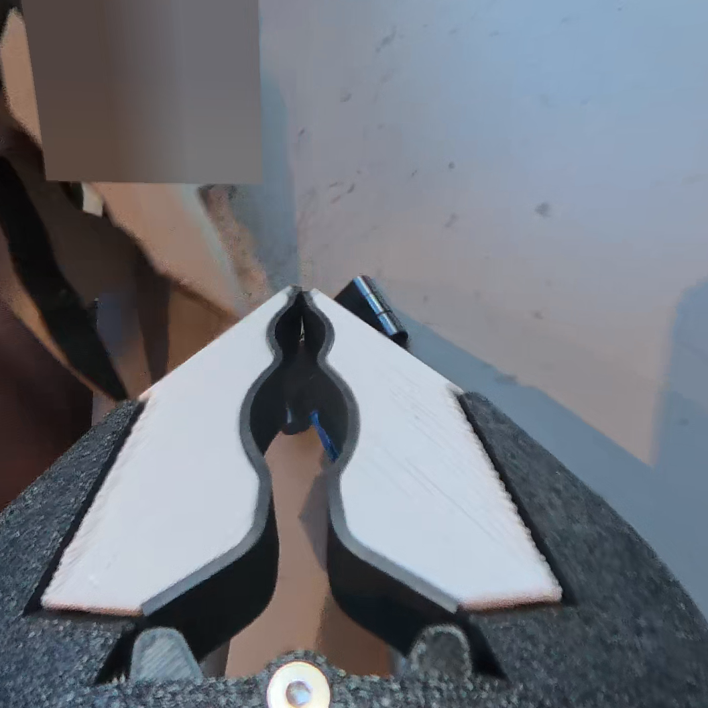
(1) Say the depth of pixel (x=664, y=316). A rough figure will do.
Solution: Maybe 12 cm.
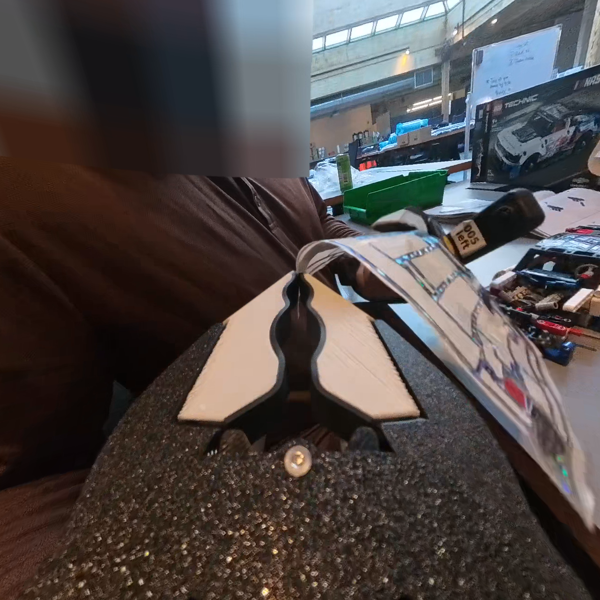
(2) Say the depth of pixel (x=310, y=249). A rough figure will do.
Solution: Maybe 13 cm.
